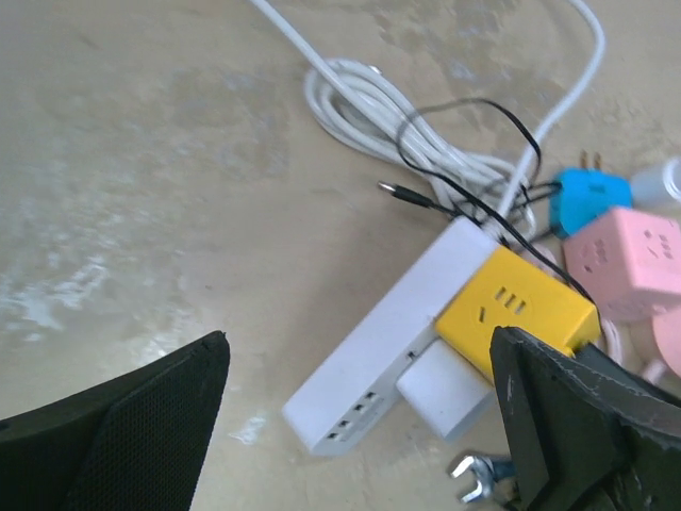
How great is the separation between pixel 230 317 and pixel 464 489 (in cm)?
20.1

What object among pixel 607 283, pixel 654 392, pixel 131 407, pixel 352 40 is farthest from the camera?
pixel 352 40

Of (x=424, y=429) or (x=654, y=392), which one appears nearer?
(x=654, y=392)

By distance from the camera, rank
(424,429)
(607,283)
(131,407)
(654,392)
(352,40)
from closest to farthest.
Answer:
(131,407), (654,392), (607,283), (424,429), (352,40)

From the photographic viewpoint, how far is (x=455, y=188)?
0.310 m

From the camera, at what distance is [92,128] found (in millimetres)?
301

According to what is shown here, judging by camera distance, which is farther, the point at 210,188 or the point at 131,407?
the point at 210,188

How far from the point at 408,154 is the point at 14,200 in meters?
0.240

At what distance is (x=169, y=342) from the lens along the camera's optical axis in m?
0.295

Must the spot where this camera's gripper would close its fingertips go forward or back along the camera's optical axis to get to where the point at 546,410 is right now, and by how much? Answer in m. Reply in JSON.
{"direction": "back", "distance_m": 0.040}

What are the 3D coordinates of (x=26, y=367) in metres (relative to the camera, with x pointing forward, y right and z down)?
(0.282, -0.180, 0.065)

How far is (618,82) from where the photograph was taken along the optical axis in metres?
0.367

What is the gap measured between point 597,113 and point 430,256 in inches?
8.74

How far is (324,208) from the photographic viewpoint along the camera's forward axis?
31.8 centimetres

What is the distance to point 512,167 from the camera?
0.338 meters

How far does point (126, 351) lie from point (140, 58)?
18.7cm

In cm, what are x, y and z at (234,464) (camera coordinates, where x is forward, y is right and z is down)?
(29.3, -6.5, 13.1)

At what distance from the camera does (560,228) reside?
332mm

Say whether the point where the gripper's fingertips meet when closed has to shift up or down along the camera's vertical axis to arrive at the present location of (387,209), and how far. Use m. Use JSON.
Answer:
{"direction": "up", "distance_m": 0.058}

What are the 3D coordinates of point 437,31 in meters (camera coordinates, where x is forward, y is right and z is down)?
(0.345, 0.075, -0.172)

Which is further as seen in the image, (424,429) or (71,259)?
(424,429)

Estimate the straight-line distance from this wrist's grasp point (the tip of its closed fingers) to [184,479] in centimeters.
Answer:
6.4

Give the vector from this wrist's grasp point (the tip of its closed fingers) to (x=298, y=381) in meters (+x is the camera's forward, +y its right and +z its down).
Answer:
(0.156, -0.035, 0.057)

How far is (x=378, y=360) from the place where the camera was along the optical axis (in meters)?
0.253

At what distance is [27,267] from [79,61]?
13.1cm

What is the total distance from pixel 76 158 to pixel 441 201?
0.237 m

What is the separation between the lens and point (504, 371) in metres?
0.146
